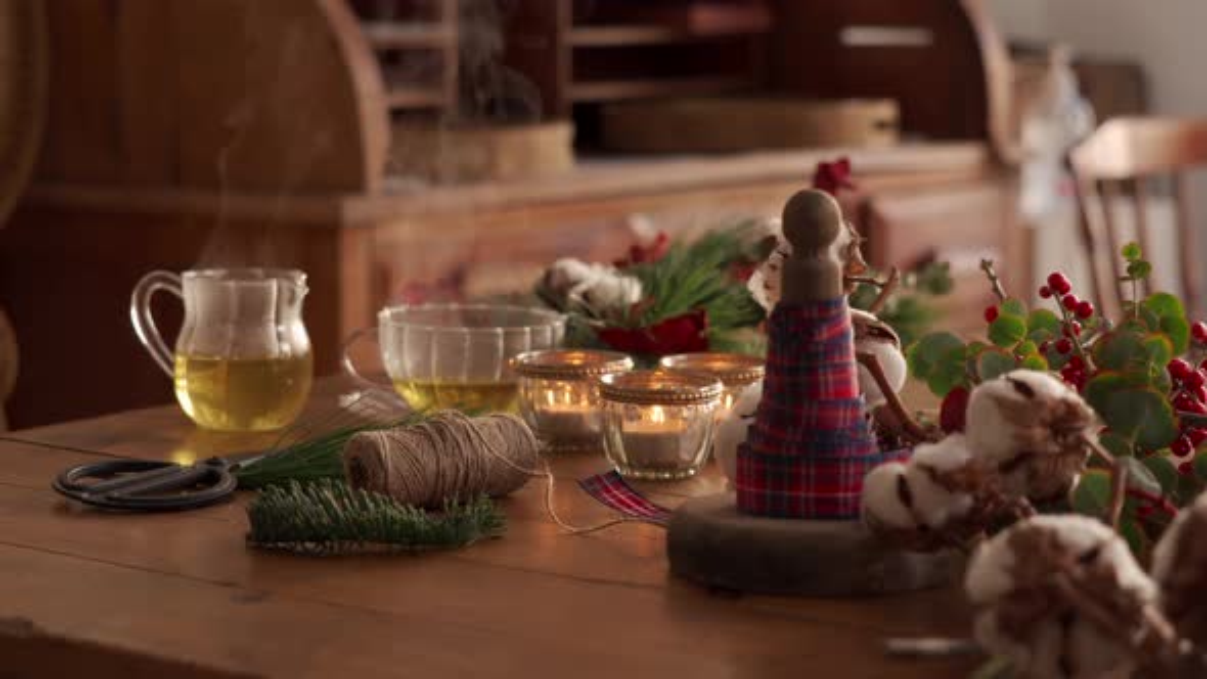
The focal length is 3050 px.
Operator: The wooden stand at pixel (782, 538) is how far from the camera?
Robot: The distance between the lens and the wooden stand at pixel (782, 538) is 151.7 centimeters.
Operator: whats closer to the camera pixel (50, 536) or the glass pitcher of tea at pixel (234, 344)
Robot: Of pixel (50, 536) and the glass pitcher of tea at pixel (234, 344), the one in front from the camera's view is pixel (50, 536).
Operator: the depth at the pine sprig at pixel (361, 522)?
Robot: The camera is separated from the pine sprig at pixel (361, 522) by 160.0 centimeters.
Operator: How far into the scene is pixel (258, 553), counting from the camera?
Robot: From the lens, pixel (258, 553) is about 160.7 centimeters away.
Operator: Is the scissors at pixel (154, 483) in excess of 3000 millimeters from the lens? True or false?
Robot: false
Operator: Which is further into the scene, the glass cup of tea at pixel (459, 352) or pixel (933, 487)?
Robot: Of the glass cup of tea at pixel (459, 352) and pixel (933, 487), the camera is farther from the glass cup of tea at pixel (459, 352).
